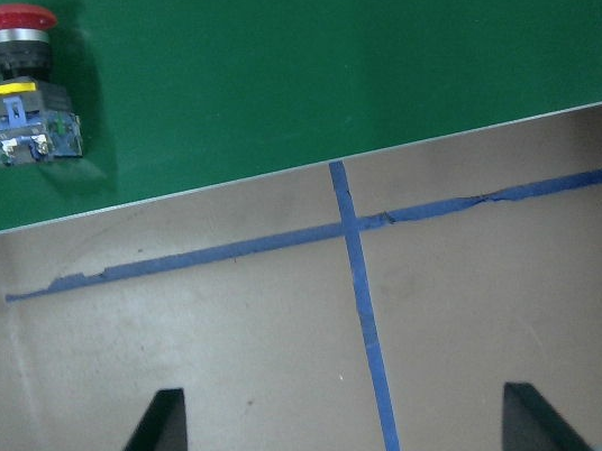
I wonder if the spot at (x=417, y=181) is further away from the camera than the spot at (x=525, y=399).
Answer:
Yes
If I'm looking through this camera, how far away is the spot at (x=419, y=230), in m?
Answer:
0.361 metres
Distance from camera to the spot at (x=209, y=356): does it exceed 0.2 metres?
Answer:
Yes
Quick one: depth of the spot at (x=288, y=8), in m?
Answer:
0.278 metres
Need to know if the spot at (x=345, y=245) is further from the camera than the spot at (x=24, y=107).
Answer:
Yes
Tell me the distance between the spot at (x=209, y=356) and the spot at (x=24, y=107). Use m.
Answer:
0.206 metres
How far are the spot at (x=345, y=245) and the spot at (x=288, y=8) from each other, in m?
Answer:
0.161 metres
